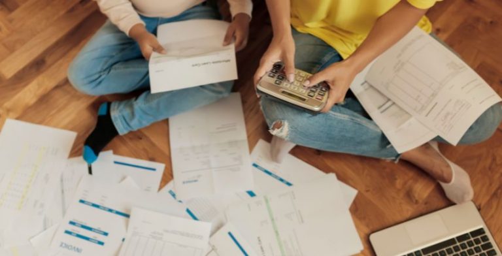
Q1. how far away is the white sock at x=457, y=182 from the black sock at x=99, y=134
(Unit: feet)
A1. 3.1 feet.

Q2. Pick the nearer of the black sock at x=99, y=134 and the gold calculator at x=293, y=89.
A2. The gold calculator.

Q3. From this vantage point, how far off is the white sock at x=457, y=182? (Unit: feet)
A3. 4.9 feet.

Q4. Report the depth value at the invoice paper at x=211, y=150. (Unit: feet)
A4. 5.2 feet.

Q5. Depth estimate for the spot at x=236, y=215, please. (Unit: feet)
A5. 4.9 feet.

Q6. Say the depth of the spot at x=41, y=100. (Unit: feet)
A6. 5.4 feet.

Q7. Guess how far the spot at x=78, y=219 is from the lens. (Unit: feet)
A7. 4.9 feet.

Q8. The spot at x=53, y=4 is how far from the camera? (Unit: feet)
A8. 5.9 feet.

